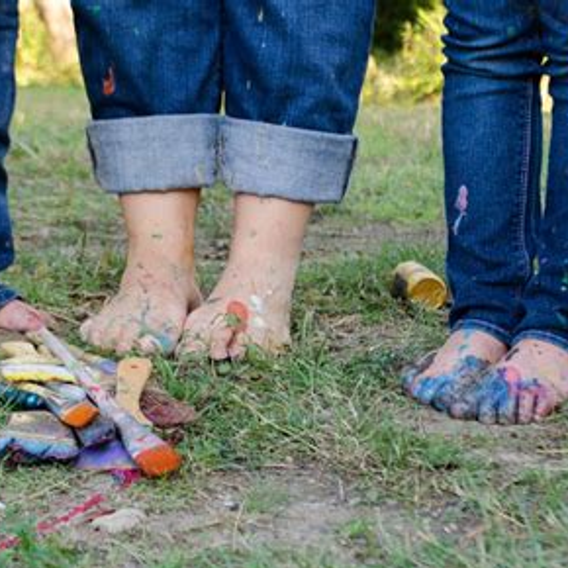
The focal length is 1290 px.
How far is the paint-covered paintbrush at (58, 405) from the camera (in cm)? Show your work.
Edges: (19, 385), (97, 408)
Real span across the view ~ 10.1 cm
Span in the image = sqrt((97 - 19)**2 + (408 - 385)**2) = 81 px
Distance from the camera = focal length * real span / span in the image = 1290 * 10.1 / 81 = 160.9 cm
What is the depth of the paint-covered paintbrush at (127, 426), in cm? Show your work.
Edges: (31, 331), (172, 472)
Real span across the view ~ 23.1 cm
Span in the image = sqrt((172 - 31)**2 + (472 - 331)**2) = 199 px
Distance from the camera = focal length * real span / span in the image = 1290 * 23.1 / 199 = 149.7 cm
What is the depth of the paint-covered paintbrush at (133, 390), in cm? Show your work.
Edges: (143, 357), (143, 423)
Real span across the view ~ 8.8 cm
Span in the image = 423 - 357 = 66 px
Distance from the camera = focal length * real span / span in the image = 1290 * 8.8 / 66 = 172.0 cm
